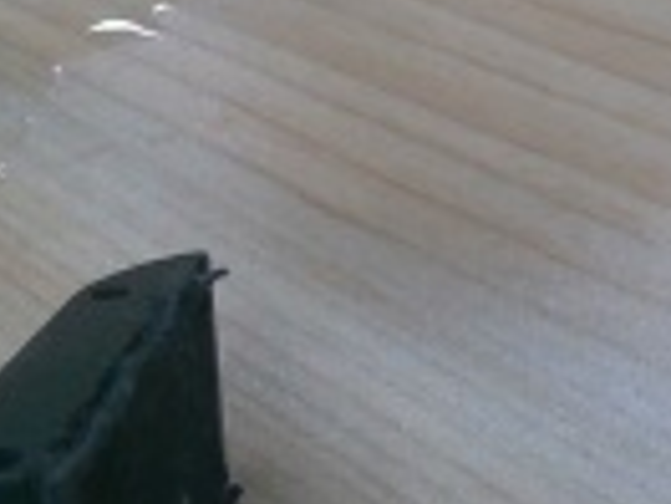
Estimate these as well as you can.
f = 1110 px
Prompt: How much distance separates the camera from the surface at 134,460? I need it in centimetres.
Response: 7.3 centimeters.

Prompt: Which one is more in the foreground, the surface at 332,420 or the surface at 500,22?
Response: The surface at 332,420.

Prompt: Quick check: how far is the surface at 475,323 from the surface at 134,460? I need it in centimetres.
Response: 4.8 centimeters.

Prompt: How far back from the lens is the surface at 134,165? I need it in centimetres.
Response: 12.8 centimeters.

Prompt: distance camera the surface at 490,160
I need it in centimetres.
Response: 12.2 centimeters.

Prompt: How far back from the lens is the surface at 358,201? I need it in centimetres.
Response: 12.2 centimeters.

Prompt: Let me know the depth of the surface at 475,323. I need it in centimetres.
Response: 11.3 centimeters.

